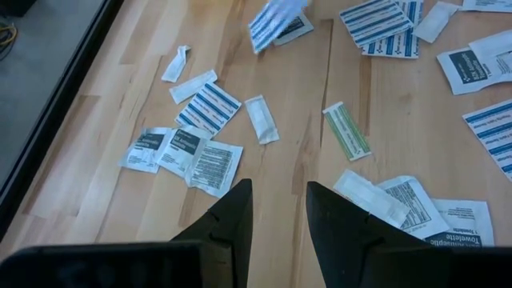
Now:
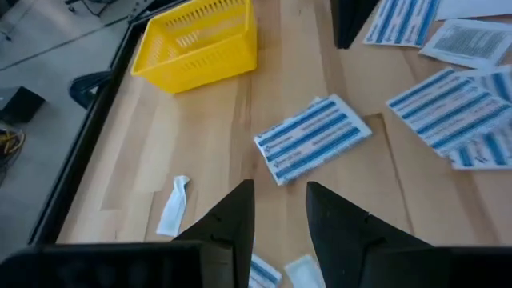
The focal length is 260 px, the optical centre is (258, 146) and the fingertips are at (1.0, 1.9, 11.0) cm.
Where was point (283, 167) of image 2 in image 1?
[260, 41]
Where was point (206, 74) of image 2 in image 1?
out of view
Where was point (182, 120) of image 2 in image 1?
[190, 6]
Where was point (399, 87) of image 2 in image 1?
[351, 3]
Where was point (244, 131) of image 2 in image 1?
[237, 19]
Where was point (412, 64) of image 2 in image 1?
out of view
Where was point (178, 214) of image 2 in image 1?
[178, 69]
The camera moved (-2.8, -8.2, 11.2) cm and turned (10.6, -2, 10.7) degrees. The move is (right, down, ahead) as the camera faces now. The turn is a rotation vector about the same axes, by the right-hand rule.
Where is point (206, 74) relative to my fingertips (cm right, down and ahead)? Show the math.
Match in image 1: out of view, so can't triangulate
Depth: about 30.8 cm
Right of the camera = (x - centre x) * depth / focal length = (206 - 258) * 30.8 / 260 = -6.2 cm
Down from the camera = (y - centre y) * depth / focal length = (74 - 146) * 30.8 / 260 = -8.5 cm
Offset = (right, down, depth) - fingertips = (-6.2, -8.5, 30.8) - (1.0, 1.9, 11.0) = (-7.2, -10.4, 19.8) cm
Between the fingers? no
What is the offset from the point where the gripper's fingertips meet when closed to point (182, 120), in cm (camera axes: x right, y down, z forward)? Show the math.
Match in image 1: (190, 6)
Lens distortion: small
With the camera's turn undone = (190, 6) rotated by (-10.6, 2, -10.7) degrees = (186, 76)
Disparity in y = 76 - 120 = -44 px
Pixels from centre = 76 - 146 = -70 px
Depth = (focal length * move down - pixels from centre * move ahead) / disparity = (260 * (-8.2) - (-70) * 11.2) / (-44) = (-2132 - (-784)) / (-44) = -1348 / (-44) = 30.6 cm
Right of the camera = (x - centre x) * depth / focal length = (182 - 258) * 30.6 / 260 = -8.9 cm
Down from the camera = (y - centre y) * depth / focal length = (120 - 146) * 30.6 / 260 = -3.1 cm
Offset = (right, down, depth) - fingertips = (-8.9, -3.1, 30.6) - (1.0, 1.9, 11.0) = (-9.9, -5.0, 19.6) cm
Between the fingers? no
